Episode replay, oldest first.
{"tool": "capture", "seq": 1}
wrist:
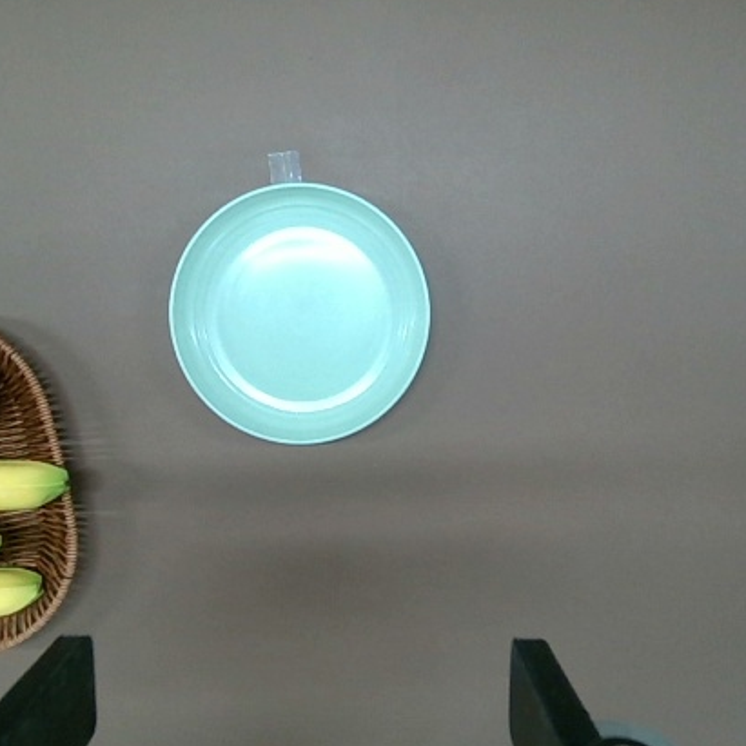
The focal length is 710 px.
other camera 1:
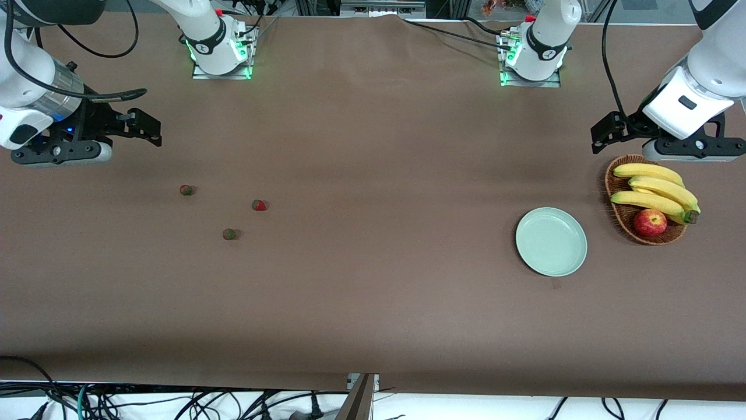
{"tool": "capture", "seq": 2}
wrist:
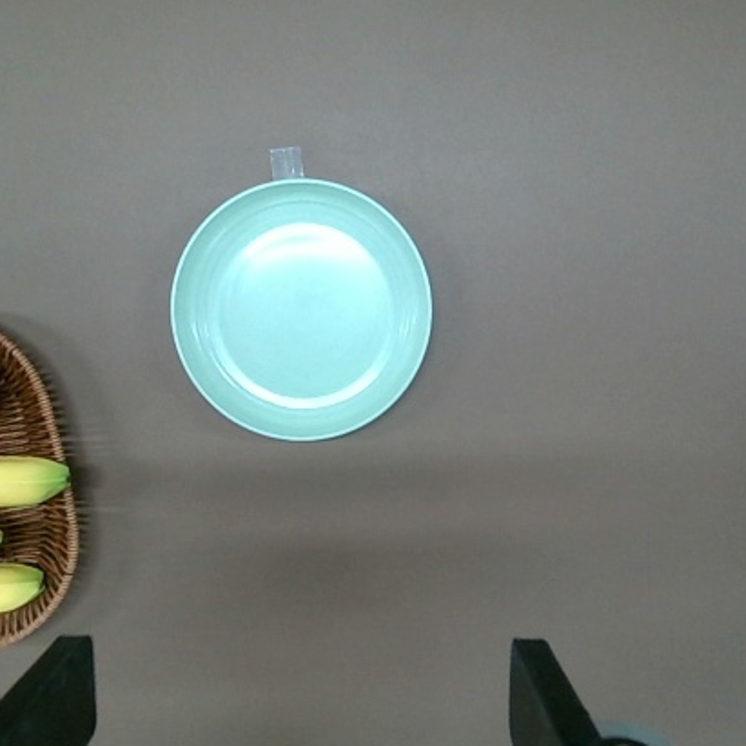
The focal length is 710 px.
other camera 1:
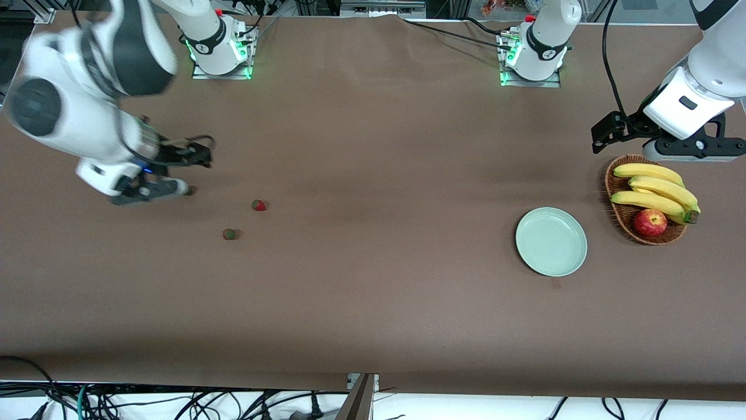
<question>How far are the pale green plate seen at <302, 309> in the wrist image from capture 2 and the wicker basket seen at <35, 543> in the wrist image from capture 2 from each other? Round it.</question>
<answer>29 centimetres</answer>
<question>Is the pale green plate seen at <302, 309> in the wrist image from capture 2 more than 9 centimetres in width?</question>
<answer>Yes</answer>
